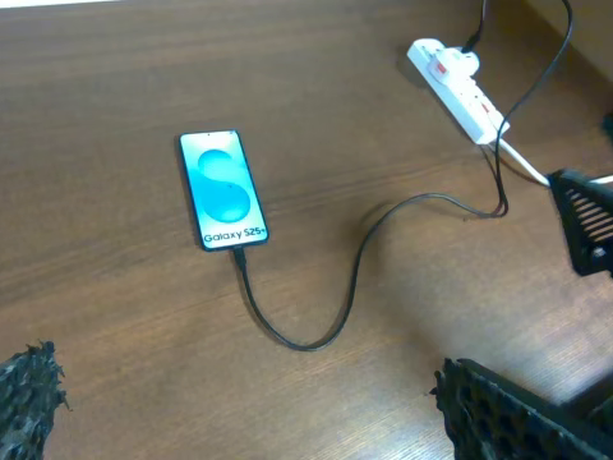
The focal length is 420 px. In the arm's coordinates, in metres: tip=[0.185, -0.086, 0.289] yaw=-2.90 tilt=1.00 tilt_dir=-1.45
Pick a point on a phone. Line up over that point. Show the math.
Phone: at (220, 192)
Going straight down, the gripper lands at: (185, 446)
Error right in the image ≈ 0.016 m
Error up in the image ≈ 0.260 m
Image right, in the arm's axes = (cos(yaw), sin(yaw)) = (cos(-2.90), sin(-2.90)) = (-0.971, -0.239)
Image up, in the arm's axes = (-sin(yaw), cos(yaw)) = (0.239, -0.971)
Move = error right * image right + error up * image up = 0.016 * (-0.971, -0.239) + 0.260 * (0.239, -0.971) = (0.047, -0.256) m
Goal = tip + move = (0.185, -0.086) + (0.047, -0.256) = (0.232, -0.342) m
Length of the move = sqrt(0.047^2 + (-0.256)^2) = 0.260 m
Lined up already (within 0.02 m)? 0.260 >= 0.02, so no
